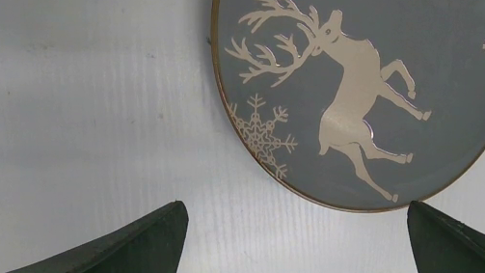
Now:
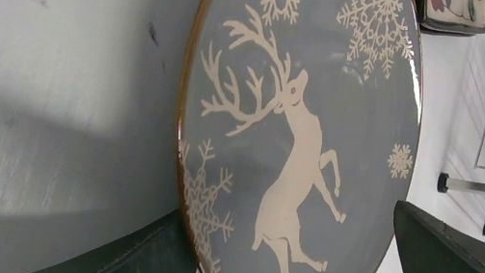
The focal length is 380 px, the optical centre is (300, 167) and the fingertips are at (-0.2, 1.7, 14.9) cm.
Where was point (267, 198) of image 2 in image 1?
[327, 116]
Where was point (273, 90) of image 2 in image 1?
[306, 40]
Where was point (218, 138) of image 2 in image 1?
[264, 90]
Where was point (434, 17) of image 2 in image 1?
out of view
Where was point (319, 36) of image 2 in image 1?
out of view
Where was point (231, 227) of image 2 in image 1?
[295, 143]
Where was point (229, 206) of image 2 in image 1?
[289, 130]
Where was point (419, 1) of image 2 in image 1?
out of view
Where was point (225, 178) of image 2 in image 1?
[279, 113]
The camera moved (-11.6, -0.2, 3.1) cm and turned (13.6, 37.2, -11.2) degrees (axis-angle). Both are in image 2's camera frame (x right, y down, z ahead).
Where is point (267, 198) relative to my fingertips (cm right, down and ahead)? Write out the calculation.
Same point in image 1: (327, 116)
Lens distortion: small
With the camera's turn undone = (327, 116) rotated by (-13.6, -37.2, 11.2) degrees = (55, 188)
Parallax in x = 55 - 267 = -212 px
Pixels from centre = 55 - 300 = -245 px
Depth = (focal length * move right - pixels from centre * move ahead) / parallax = (380 * (-11.6) - (-245) * 3.1) / (-212) = (-4408 - (-759.5)) / (-212) = -3648.5 / (-212) = 17.2 cm
Right of the camera = (x - centre x) * depth / focal length = (267 - 300) * 17.2 / 380 = -1.5 cm
Down from the camera = (y - centre y) * depth / focal length = (198 - 167) * 17.2 / 380 = 1.4 cm
Offset = (right, down, depth) - fingertips = (-1.5, 1.4, 17.2) - (-0.2, 1.7, 14.9) = (-1.3, -0.3, 2.3) cm
Would closing now pinch that exact spot? no
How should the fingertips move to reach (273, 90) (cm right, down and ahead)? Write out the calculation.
Same point in image 1: (306, 40)
Lens distortion: small
With the camera's turn undone = (306, 40) rotated by (-13.6, -37.2, 11.2) degrees = (52, 98)
Parallax in x = 52 - 273 = -221 px
Pixels from centre = 52 - 300 = -248 px
Depth = (focal length * move right - pixels from centre * move ahead) / parallax = (380 * (-11.6) - (-248) * 3.1) / (-221) = (-4408 - (-768.8)) / (-221) = -3639.2 / (-221) = 16.5 cm
Right of the camera = (x - centre x) * depth / focal length = (273 - 300) * 16.5 / 380 = -1.2 cm
Down from the camera = (y - centre y) * depth / focal length = (90 - 167) * 16.5 / 380 = -3.3 cm
Offset = (right, down, depth) - fingertips = (-1.2, -3.3, 16.5) - (-0.2, 1.7, 14.9) = (-1.0, -5.0, 1.6) cm
Would closing now pinch that exact spot? no
